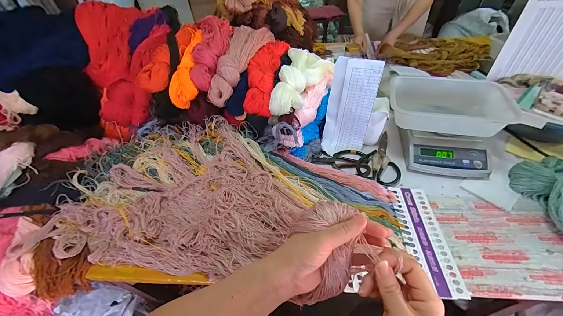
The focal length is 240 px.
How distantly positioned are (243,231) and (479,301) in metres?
0.887

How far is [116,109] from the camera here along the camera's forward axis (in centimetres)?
67.3

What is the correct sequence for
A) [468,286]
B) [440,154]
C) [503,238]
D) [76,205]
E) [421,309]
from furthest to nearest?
[440,154] → [76,205] → [503,238] → [468,286] → [421,309]

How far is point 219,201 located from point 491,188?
63.8 cm

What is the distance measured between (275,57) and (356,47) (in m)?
0.389

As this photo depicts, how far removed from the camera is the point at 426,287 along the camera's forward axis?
0.822 feet

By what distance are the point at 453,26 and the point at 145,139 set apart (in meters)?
2.718

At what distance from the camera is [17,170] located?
527mm

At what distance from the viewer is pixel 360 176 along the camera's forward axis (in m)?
0.614

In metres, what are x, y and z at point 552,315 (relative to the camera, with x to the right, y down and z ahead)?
(0.802, 0.466, 0.707)

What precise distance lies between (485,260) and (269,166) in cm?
47.8

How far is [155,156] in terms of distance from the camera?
629mm

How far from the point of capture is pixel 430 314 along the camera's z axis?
0.779ft

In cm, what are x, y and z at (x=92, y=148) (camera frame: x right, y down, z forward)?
(-50.7, -2.5, 64.0)

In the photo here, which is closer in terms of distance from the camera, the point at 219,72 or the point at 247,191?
the point at 247,191

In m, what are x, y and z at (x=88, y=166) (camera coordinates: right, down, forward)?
(-0.499, 0.022, 0.617)

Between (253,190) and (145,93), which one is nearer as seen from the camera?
(253,190)

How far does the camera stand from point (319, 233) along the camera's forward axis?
0.280m

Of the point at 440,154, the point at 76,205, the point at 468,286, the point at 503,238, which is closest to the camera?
the point at 468,286

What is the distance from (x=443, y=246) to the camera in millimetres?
485

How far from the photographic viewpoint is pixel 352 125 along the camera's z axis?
2.250 feet

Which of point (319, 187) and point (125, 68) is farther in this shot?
point (125, 68)

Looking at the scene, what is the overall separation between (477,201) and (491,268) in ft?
0.526
